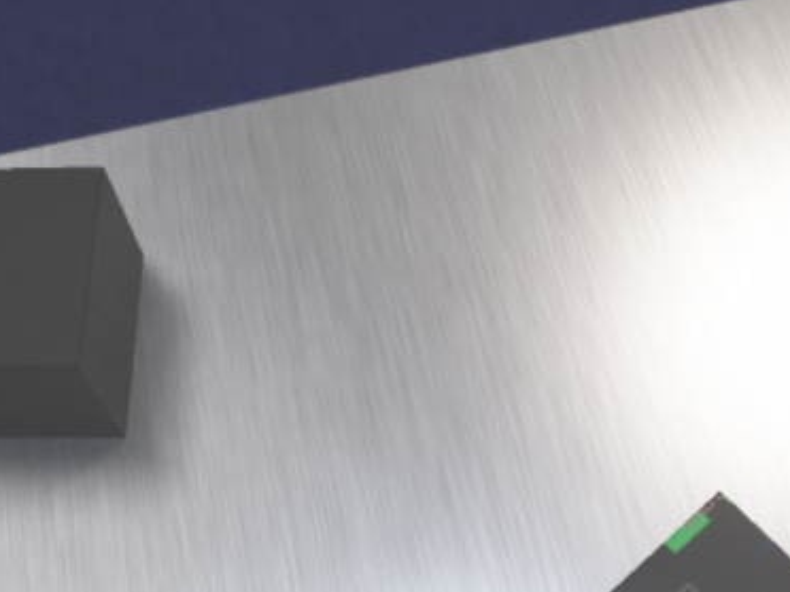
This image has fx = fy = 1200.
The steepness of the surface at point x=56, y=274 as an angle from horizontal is 0 degrees.
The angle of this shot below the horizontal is 65 degrees.
